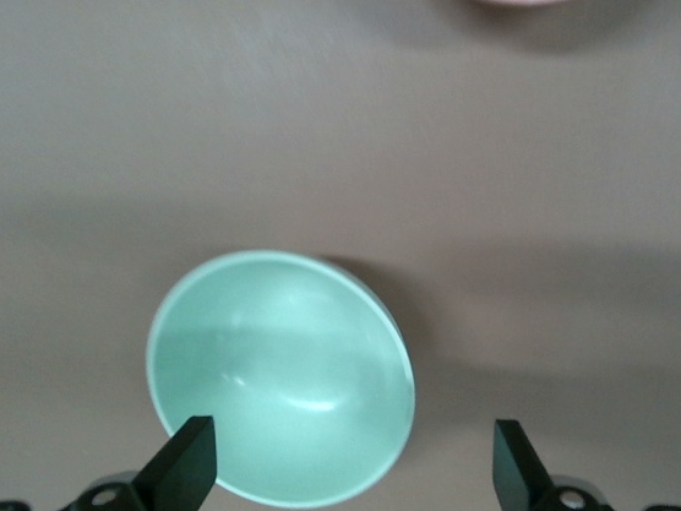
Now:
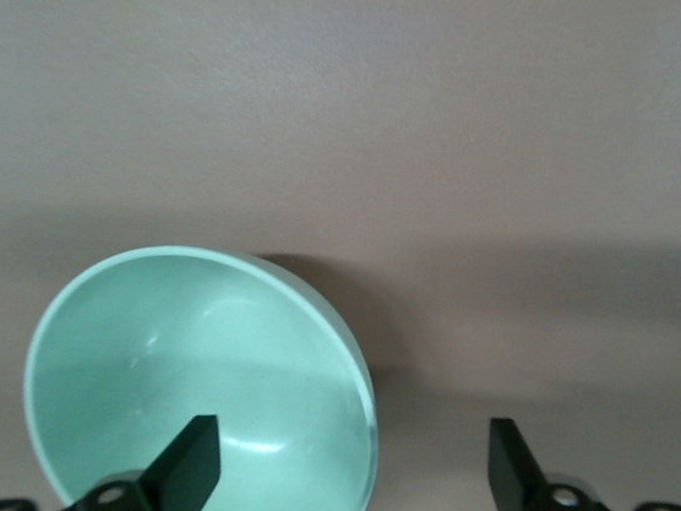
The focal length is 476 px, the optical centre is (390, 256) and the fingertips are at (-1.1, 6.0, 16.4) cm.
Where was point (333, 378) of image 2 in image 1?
[380, 351]
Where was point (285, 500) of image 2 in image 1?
[336, 447]
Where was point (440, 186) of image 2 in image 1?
[462, 204]
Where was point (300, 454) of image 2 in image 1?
[348, 411]
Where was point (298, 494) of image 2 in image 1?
[346, 442]
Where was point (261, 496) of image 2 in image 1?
[315, 444]
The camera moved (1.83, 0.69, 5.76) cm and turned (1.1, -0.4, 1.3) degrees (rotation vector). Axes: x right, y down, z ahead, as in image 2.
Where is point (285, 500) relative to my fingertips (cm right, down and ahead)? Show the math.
Same point in image 1: (336, 447)
Lens distortion: small
Without the rotation = (336, 447) rotated by (-1.1, 0.4, -1.3) degrees = (343, 459)
Shift in x = 343 - 285 = 58 px
Pixels from centre = 343 - 390 = -47 px
Depth = (focal length * move right - pixels from centre * move ahead) / shift = (476 * 1.83 - (-47) * 5.76) / 58 = (871.08 - (-270.72)) / 58 = 1141.8 / 58 = 19.7 cm
Right of the camera = (x - centre x) * depth / focal length = (285 - 390) * 19.7 / 476 = -4.3 cm
Down from the camera = (y - centre y) * depth / focal length = (500 - 256) * 19.7 / 476 = 10.1 cm
Offset = (right, down, depth) - fingertips = (-4.3, 10.1, 19.7) - (-1.1, 6.0, 16.4) = (-3.2, 4.1, 3.3) cm
Between the fingers? no
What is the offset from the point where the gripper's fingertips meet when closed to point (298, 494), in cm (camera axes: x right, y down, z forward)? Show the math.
Same point in image 1: (346, 442)
Lens distortion: small
Without the rotation = (346, 442) rotated by (-1.1, 0.4, -1.3) degrees = (353, 453)
Shift in x = 353 - 298 = 55 px
Pixels from centre = 353 - 390 = -37 px
Depth = (focal length * move right - pixels from centre * move ahead) / shift = (476 * 1.83 - (-37) * 5.76) / 55 = (871.08 - (-213.12)) / 55 = 1084.2 / 55 = 19.7 cm
Right of the camera = (x - centre x) * depth / focal length = (298 - 390) * 19.7 / 476 = -3.8 cm
Down from the camera = (y - centre y) * depth / focal length = (494 - 256) * 19.7 / 476 = 9.8 cm
Offset = (right, down, depth) - fingertips = (-3.8, 9.8, 19.7) - (-1.1, 6.0, 16.4) = (-2.7, 3.8, 3.3) cm
Between the fingers? no
